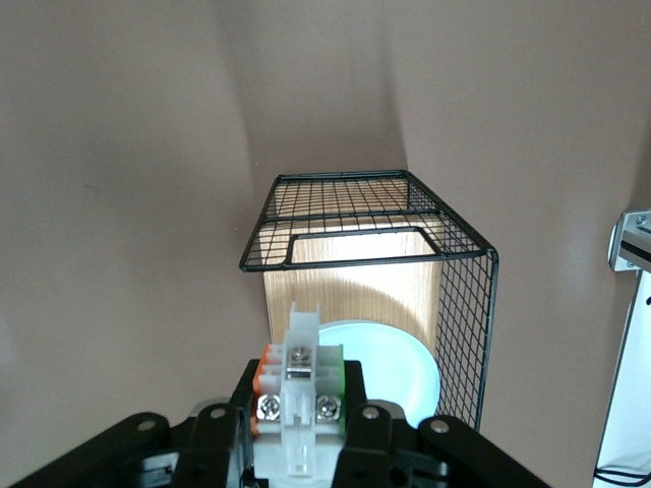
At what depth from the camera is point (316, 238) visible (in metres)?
0.287

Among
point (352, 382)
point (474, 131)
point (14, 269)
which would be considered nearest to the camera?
point (352, 382)

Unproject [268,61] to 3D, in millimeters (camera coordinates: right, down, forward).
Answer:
(-65, -200, 420)

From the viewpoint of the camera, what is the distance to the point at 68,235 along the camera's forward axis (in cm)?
48.3

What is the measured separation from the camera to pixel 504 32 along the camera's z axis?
0.416m

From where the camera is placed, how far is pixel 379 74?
0.428 meters

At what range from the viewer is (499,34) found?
416mm

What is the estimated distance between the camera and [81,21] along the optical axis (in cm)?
40.1

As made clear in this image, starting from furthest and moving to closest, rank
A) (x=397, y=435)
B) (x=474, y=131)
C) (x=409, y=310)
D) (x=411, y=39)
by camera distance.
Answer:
(x=474, y=131) > (x=411, y=39) > (x=409, y=310) > (x=397, y=435)

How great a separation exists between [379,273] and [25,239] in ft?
1.458

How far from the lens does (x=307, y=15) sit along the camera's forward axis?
0.405 metres

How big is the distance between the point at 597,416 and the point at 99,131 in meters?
0.815

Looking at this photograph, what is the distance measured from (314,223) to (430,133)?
0.218m

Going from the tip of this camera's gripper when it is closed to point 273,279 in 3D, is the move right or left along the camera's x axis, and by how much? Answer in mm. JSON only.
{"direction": "left", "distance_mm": 38}

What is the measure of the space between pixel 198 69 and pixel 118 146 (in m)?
0.129

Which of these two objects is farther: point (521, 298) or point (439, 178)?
point (521, 298)

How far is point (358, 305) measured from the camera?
35.1cm

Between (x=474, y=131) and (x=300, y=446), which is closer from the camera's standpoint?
(x=300, y=446)

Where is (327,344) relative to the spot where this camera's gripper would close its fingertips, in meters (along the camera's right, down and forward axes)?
(0.009, 0.024, 0.191)

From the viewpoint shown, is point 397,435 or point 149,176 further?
point 149,176

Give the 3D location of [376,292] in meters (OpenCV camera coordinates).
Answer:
(0.042, 0.039, 0.348)

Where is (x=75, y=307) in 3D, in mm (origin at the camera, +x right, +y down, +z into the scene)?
(-337, 79, 520)

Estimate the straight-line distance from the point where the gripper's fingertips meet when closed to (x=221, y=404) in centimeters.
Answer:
4.8

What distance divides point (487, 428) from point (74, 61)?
74.3cm

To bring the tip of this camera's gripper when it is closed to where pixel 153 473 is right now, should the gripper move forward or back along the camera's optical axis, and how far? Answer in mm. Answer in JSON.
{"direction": "back", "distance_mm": 59}

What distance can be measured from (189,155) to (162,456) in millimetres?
401

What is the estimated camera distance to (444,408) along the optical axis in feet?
1.504
